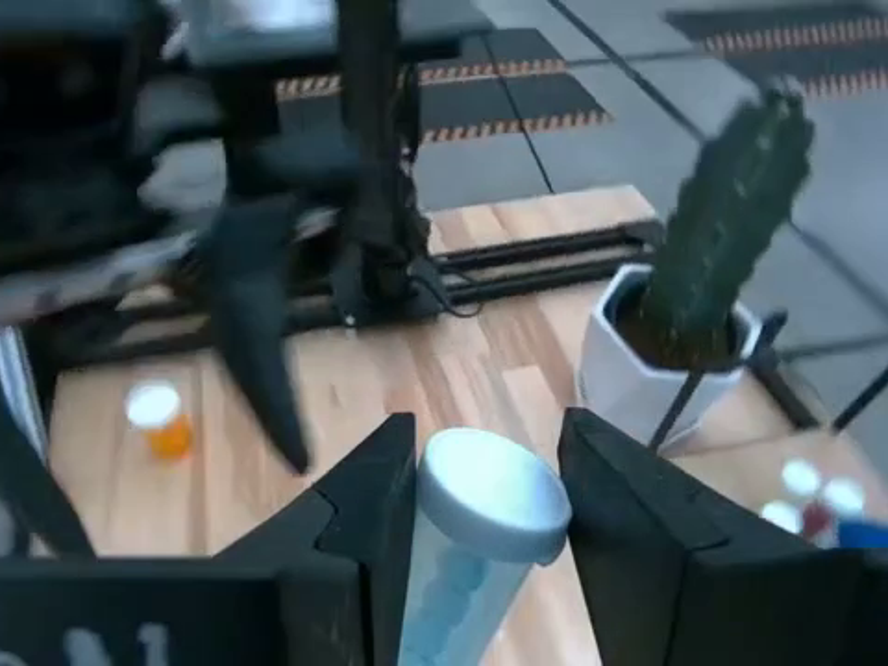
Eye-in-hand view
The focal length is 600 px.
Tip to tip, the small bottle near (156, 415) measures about 8 centimeters.
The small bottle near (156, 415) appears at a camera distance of 52 centimeters.
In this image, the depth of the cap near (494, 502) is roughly 9 centimeters.
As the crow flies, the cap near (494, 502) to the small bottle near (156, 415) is 50 centimeters.
